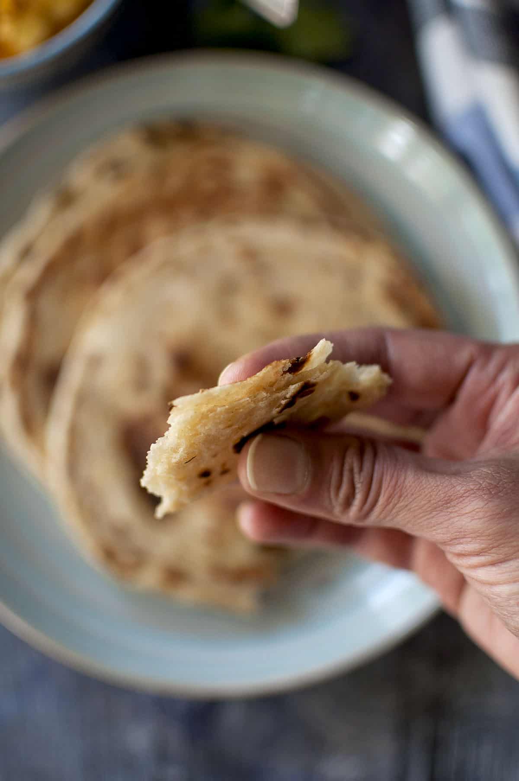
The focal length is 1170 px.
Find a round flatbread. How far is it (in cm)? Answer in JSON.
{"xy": [181, 358], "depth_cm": 43.7}
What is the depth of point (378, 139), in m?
0.48
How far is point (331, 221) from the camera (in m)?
0.47
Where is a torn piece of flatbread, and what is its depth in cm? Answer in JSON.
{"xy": [249, 416], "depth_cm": 30.5}
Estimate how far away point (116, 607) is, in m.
0.46
